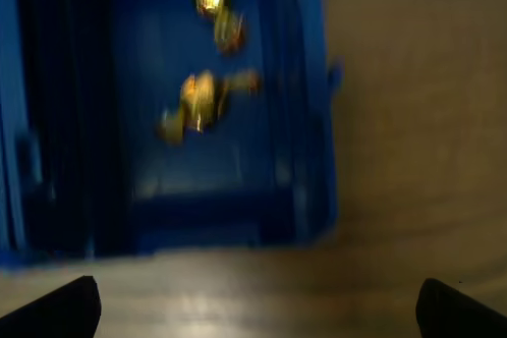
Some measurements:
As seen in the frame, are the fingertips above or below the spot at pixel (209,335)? above
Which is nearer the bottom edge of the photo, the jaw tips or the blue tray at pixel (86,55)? the jaw tips
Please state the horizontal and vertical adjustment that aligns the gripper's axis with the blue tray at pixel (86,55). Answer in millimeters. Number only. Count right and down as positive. [-78, -52]
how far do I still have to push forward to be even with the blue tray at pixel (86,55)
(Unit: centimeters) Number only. 7.6
